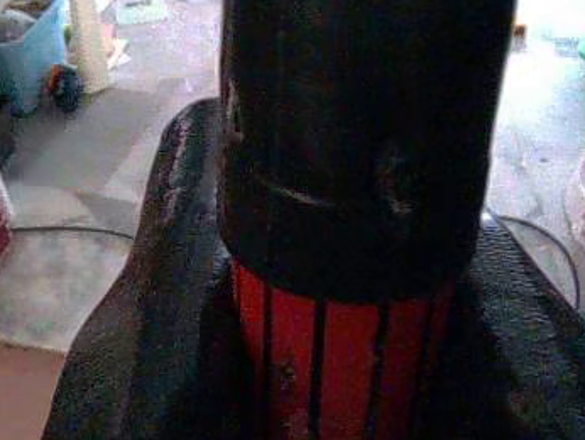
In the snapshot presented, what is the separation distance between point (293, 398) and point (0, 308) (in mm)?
997

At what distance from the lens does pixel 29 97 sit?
1264 mm

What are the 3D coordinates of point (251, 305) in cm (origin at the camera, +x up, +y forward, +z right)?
(-0.8, 6.4, -0.4)

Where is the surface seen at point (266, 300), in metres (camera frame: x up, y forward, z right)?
(-0.007, 0.062, -0.002)

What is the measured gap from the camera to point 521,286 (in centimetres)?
7.0

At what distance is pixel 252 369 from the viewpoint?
0.220 feet

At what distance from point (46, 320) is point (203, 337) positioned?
964mm

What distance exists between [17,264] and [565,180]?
2.945 feet

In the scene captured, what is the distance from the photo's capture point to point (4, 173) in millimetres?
1167

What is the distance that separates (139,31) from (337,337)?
1.554m

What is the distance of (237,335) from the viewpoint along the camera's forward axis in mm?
66

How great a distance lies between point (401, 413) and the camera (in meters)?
0.067

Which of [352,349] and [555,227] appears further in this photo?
[555,227]

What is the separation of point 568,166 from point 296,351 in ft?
4.090

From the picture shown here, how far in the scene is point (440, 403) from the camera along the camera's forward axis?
6.8cm

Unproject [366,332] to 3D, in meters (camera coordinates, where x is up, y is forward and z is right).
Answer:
(-0.009, 0.060, 0.006)

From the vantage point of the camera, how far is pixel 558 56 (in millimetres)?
1465

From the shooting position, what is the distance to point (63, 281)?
39.52 inches

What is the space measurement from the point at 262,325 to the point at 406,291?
14 millimetres
